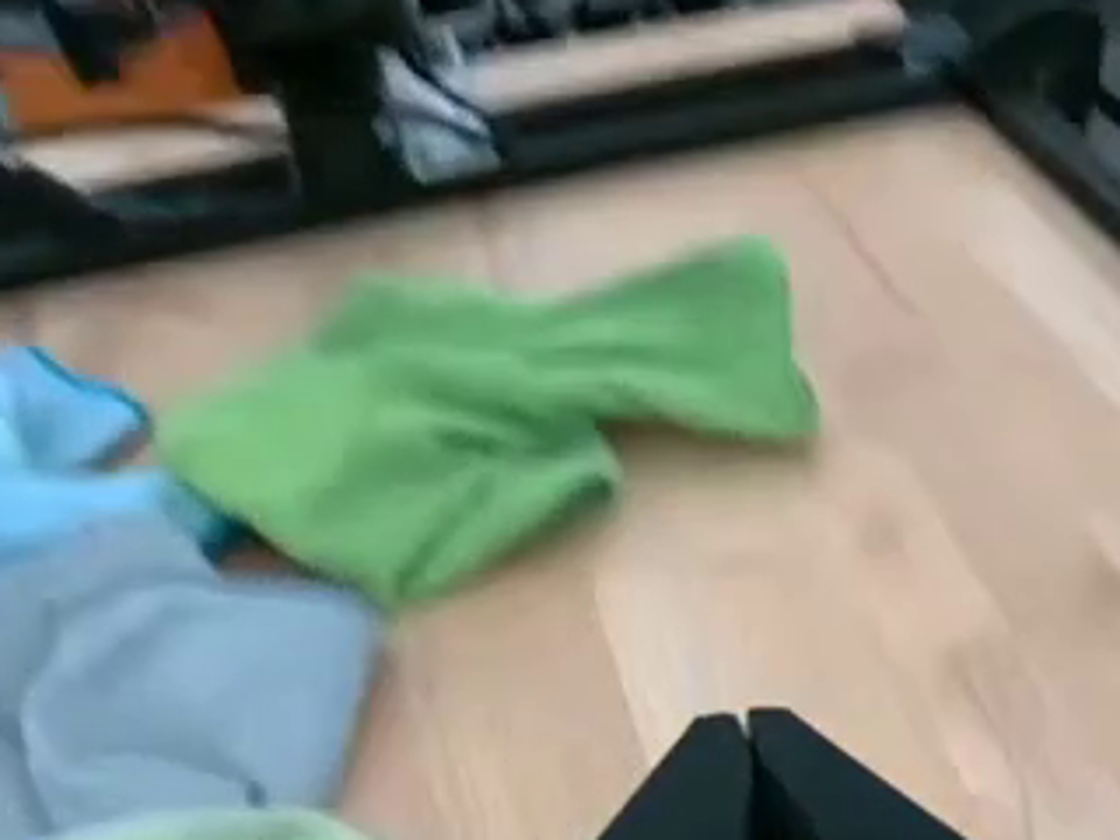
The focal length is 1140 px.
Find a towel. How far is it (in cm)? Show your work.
Location: (400, 449)
Opposite edges: (227, 511), (785, 276)
Span in pixels = √((785 - 227)² + (511 - 276)²) = 605 px
Physical span ≈ 23.4 cm
Distance from the camera = focal length × physical span / span in pixels = 1140 × 23.4 / 605 = 44.1 cm
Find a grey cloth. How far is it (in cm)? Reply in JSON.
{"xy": [145, 684], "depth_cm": 37.5}
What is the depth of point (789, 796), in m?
0.085
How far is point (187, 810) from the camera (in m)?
0.339
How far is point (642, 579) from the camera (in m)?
0.432
